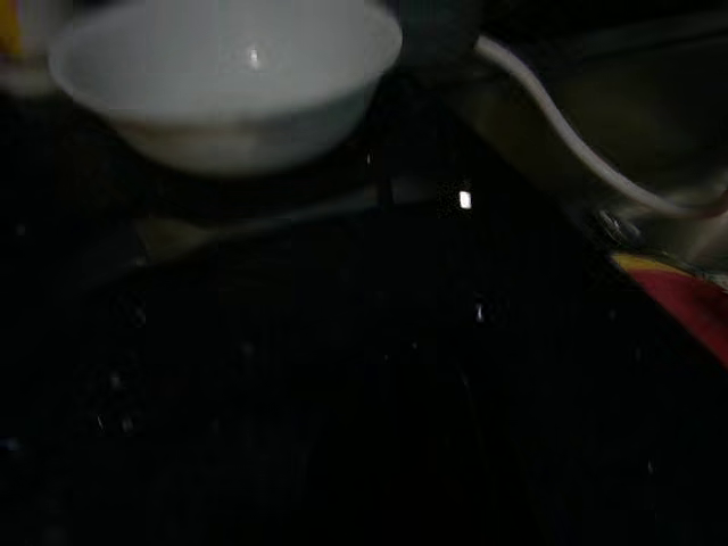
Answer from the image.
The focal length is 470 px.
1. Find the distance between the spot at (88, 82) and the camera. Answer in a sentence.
The spot at (88, 82) is at a depth of 21.2 cm.
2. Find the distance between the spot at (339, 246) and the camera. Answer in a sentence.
The spot at (339, 246) is at a depth of 20.0 cm.
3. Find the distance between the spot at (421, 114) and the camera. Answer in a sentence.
The spot at (421, 114) is at a depth of 27.9 cm.
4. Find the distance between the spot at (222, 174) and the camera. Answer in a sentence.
The spot at (222, 174) is at a depth of 21.5 cm.
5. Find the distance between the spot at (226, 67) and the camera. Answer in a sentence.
The spot at (226, 67) is at a depth of 27.6 cm.
